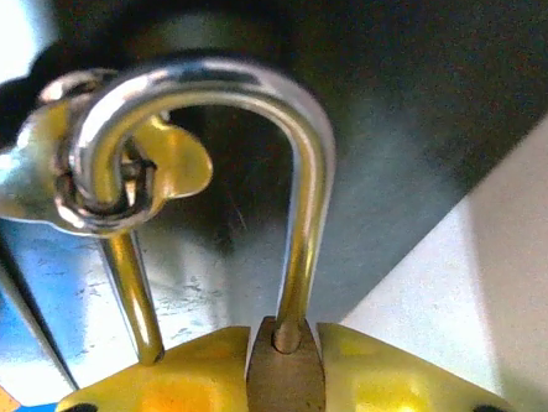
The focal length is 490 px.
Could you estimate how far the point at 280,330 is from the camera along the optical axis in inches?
3.09

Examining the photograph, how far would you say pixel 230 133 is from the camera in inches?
2.65

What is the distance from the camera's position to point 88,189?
0.054 meters

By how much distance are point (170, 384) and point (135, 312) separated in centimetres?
1.3

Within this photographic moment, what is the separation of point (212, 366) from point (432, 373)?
34mm

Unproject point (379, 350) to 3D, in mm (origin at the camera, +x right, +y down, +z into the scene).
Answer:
(17, 24, 82)

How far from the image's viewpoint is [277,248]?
95 mm

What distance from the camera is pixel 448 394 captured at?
69 mm

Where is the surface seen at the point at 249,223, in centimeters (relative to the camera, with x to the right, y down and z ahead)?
(-0.4, 0.3, 8.6)

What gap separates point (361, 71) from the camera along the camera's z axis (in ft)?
0.192

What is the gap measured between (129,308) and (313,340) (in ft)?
0.101

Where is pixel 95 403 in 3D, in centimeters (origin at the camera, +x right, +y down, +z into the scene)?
(-2.4, 2.6, 6.6)

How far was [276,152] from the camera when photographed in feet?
0.237

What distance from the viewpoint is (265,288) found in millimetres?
112

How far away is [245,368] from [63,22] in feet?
0.202

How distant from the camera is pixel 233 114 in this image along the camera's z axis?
0.064 m

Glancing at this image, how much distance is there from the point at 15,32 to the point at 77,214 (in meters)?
0.021

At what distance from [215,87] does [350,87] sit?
0.021m
